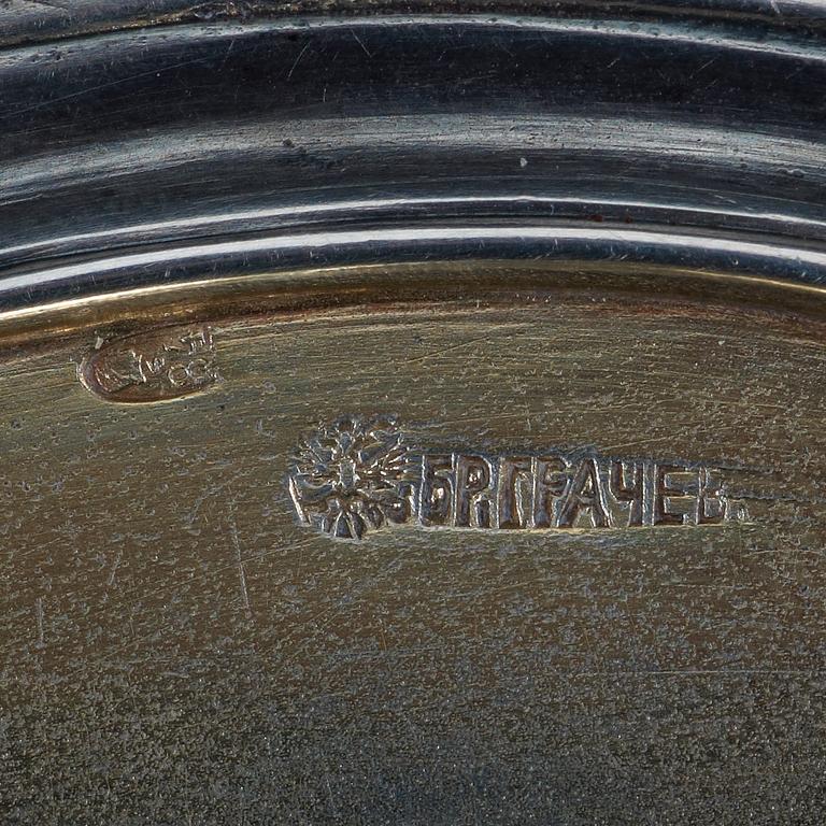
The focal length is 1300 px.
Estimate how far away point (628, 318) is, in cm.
3.5
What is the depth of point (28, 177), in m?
0.035
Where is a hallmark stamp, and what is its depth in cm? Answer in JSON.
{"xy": [492, 487], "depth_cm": 3.5}
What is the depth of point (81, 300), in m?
0.035
